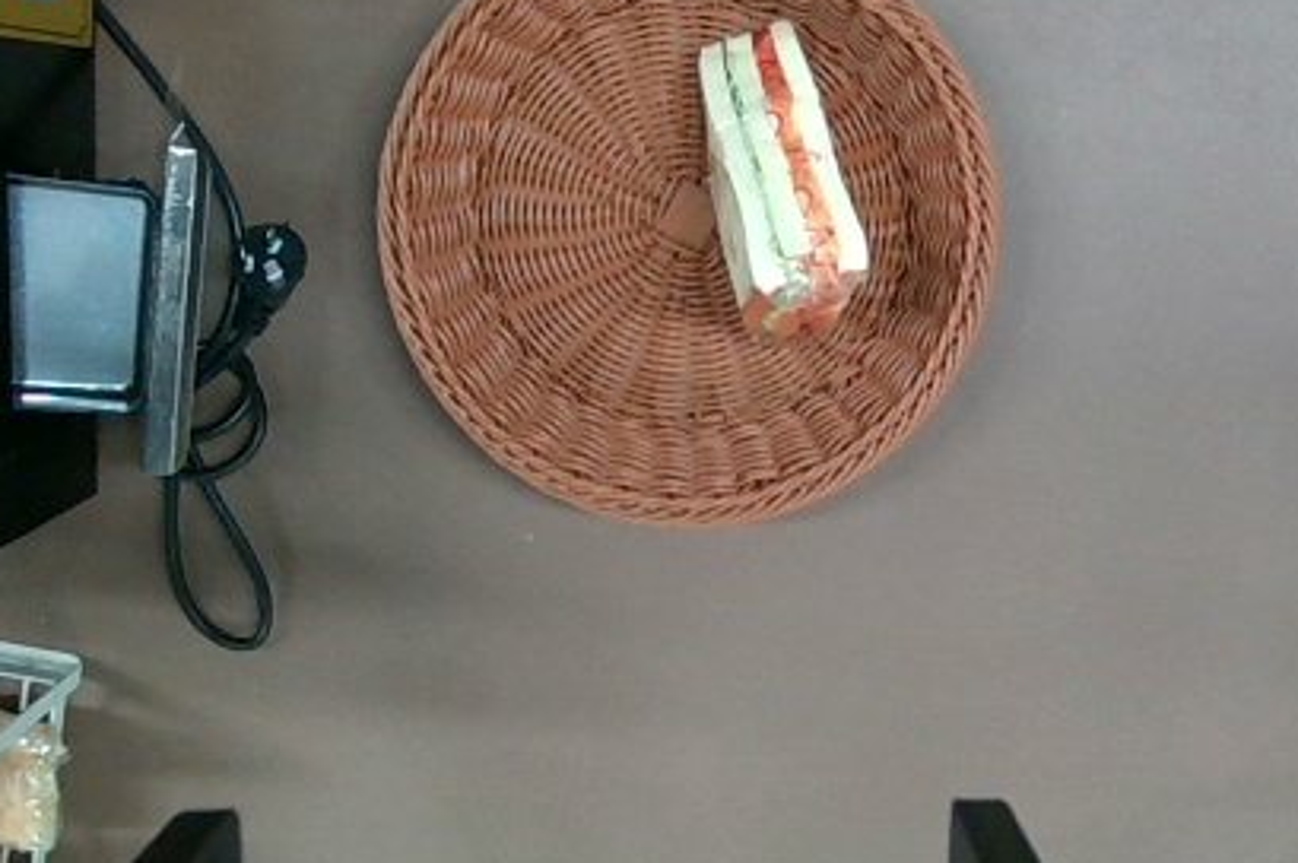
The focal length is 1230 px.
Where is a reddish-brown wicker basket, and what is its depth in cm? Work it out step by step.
Pixel: (560, 296)
Edge pixels: (379, 215), (994, 215)
Span in pixels = 994 − 379 = 615 px
True span ≈ 28.9 cm
Distance from the camera = focal length × true span ÷ span in pixels = 1230 × 28.9 ÷ 615 = 57.8 cm
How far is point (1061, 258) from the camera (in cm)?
64.1
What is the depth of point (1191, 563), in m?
0.67
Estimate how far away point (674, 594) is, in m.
0.66
